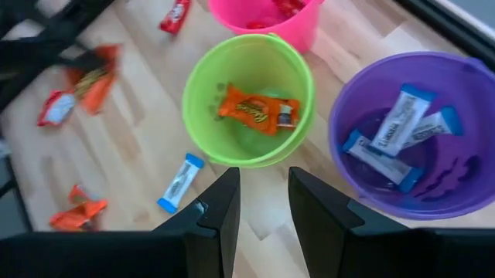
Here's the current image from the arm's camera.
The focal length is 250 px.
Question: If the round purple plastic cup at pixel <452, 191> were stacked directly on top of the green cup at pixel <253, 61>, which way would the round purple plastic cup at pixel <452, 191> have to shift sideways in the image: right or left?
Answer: left

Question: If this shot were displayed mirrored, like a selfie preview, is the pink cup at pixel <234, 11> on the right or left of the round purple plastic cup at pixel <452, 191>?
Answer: right

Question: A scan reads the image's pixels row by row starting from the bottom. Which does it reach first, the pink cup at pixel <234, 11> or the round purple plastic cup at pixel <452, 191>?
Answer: the round purple plastic cup

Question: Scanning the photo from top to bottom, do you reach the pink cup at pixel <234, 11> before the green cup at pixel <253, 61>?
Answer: yes

